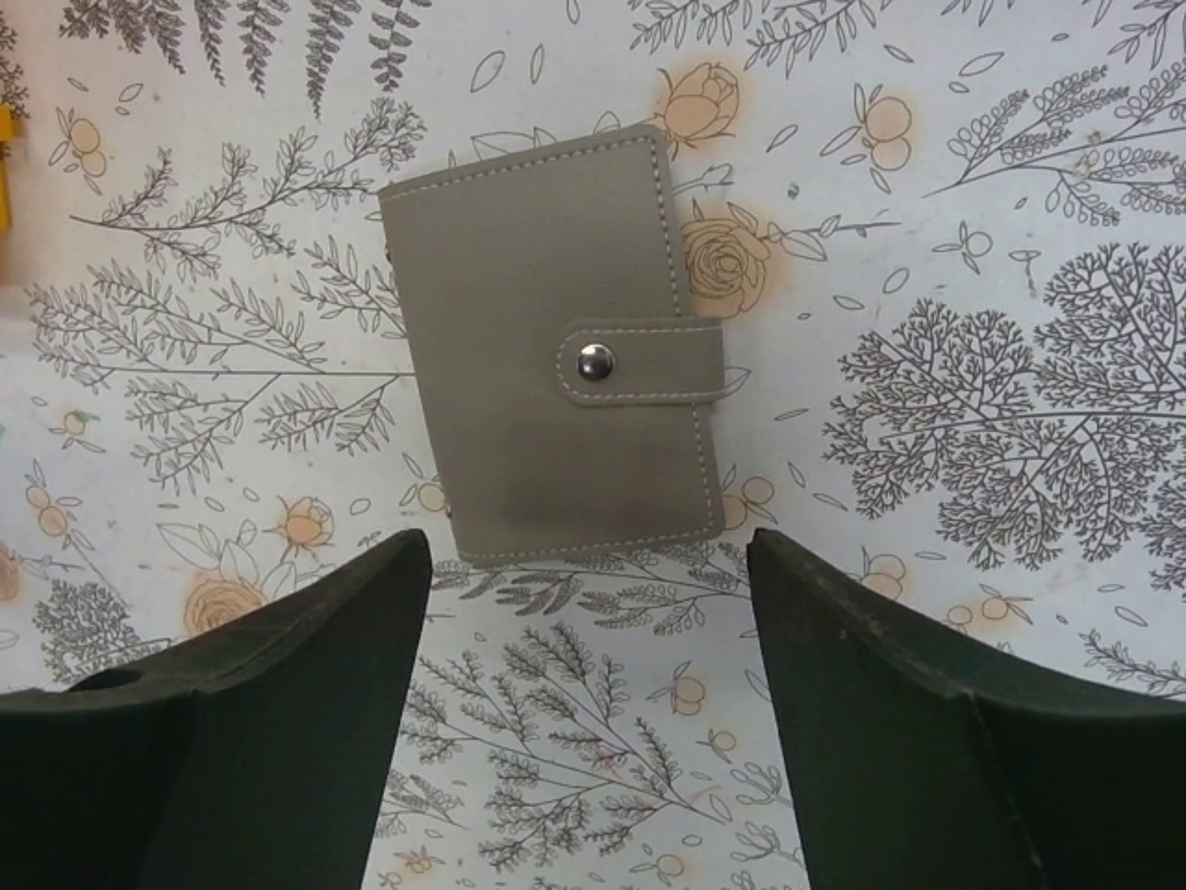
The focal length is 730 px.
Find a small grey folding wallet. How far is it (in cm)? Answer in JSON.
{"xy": [566, 362], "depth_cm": 18.2}
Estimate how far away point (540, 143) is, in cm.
18.9
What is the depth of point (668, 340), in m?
0.177
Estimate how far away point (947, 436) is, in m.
0.188
